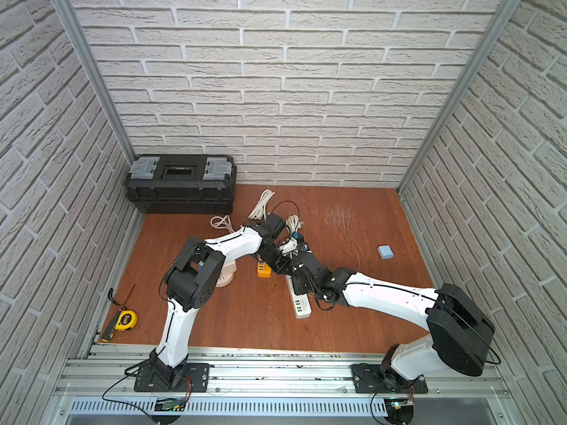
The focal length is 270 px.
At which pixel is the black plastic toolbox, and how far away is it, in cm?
(154, 183), 100.5 cm
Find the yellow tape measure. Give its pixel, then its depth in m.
(124, 320), 0.835 m
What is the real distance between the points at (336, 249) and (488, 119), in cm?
61.3
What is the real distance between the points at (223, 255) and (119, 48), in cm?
74.2
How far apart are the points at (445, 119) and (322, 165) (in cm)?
46.8
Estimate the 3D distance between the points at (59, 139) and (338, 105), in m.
0.880
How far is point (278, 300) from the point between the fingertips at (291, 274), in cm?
9.7
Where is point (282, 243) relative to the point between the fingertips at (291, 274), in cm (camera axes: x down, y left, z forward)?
-11.5, 3.8, -6.8
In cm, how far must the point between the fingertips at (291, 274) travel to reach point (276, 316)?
14.6
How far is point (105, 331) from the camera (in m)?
0.817
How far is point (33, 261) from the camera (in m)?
0.650
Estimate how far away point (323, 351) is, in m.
0.814
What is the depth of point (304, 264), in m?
0.663
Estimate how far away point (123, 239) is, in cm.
110.0
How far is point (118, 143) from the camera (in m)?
1.041
